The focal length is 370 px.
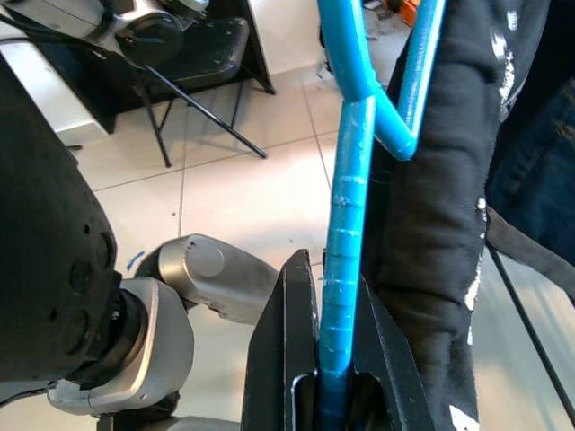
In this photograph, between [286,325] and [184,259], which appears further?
[184,259]

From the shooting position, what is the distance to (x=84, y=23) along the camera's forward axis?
0.906 feet

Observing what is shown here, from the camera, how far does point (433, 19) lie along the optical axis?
0.311ft

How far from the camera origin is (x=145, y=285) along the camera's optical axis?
14.36 inches

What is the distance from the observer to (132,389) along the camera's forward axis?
0.311 meters

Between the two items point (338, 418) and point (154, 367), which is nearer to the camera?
point (338, 418)

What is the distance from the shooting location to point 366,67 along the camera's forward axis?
6.2 cm

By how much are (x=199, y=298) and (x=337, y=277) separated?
0.421m

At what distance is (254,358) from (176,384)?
350mm

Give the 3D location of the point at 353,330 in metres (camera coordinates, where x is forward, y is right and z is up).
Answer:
(0.074, 0.014, -0.025)

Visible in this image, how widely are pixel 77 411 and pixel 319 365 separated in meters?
0.357

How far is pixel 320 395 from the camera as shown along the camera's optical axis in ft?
0.219

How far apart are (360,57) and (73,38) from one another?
0.312 meters

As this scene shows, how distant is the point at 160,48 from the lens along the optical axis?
1.090ft

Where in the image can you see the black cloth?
[431,225]

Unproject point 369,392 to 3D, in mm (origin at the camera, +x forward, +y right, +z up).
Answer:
(66, 16, -34)

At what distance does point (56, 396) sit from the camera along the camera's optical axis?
0.324 meters
